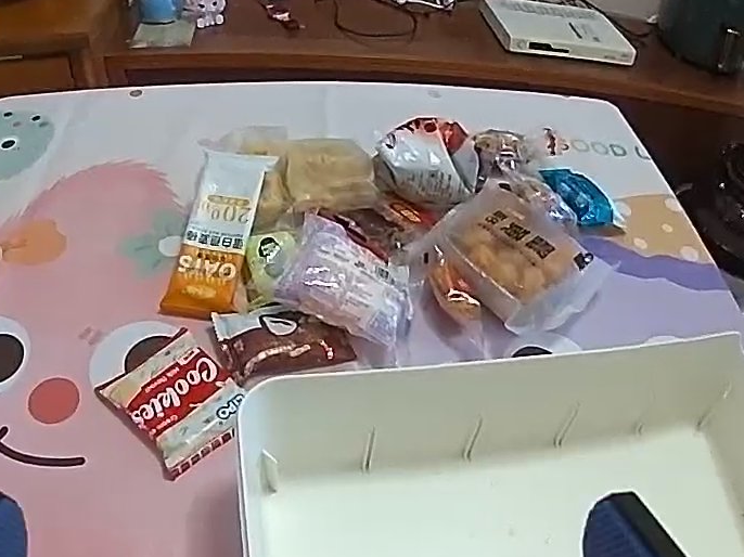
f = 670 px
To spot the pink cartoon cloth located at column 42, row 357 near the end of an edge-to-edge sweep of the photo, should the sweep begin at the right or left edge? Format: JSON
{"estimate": "right"}
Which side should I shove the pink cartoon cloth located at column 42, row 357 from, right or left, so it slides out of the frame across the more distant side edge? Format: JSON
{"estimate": "left"}
